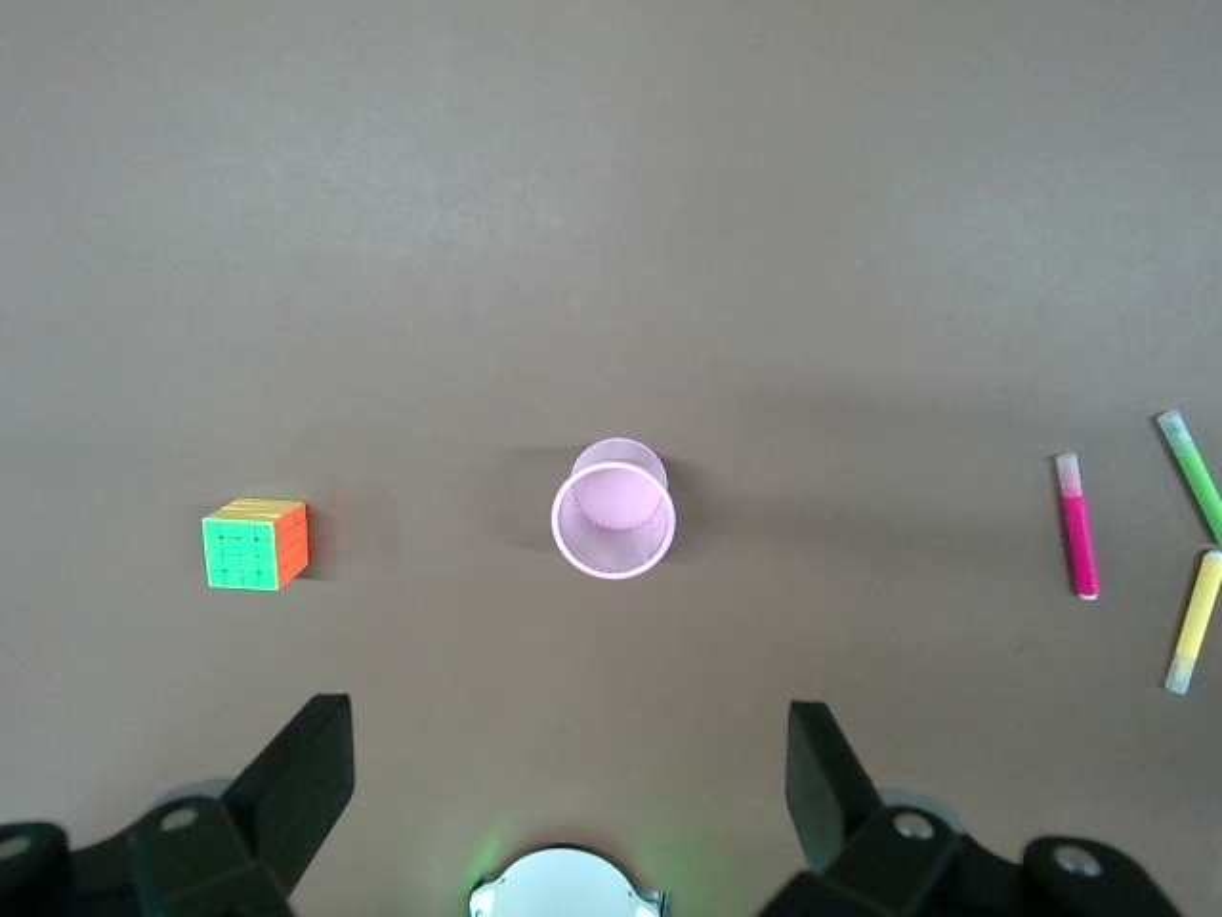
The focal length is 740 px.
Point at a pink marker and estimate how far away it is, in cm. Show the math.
Location: (1066, 463)
Edges: (1066, 453), (1089, 598)
Size in pixels = sqrt((1089 - 1066)^2 + (598 - 453)^2) = 147 px
Physical size: about 13.0 cm
Distance from the camera = focal length * physical size / size in pixels = 740 * 13.0 / 147 = 65.4 cm
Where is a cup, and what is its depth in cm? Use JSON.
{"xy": [613, 511], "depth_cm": 63.2}
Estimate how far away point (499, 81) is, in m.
0.562
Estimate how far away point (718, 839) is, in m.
0.714
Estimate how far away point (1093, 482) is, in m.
0.616
